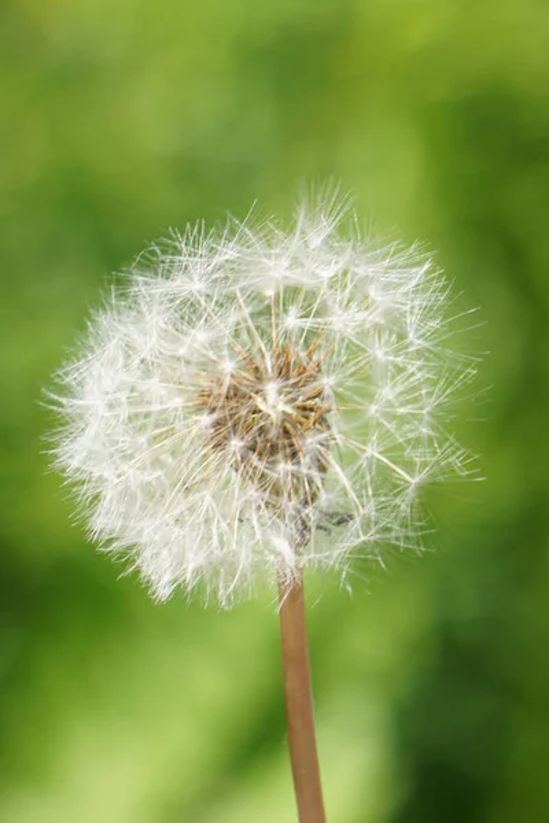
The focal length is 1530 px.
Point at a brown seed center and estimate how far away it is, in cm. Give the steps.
Pixel: (273, 421)
Opposite edges: (244, 351), (297, 502)
Size in pixels = √((297 − 244)² + (502 − 351)²) = 160 px
True size ≈ 1.5 cm
Depth = focal length × true size ÷ size in pixels = 1530 × 1.5 ÷ 160 = 14.3 cm
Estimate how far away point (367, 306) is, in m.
0.163
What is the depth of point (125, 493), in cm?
16.0
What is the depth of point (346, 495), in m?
0.155
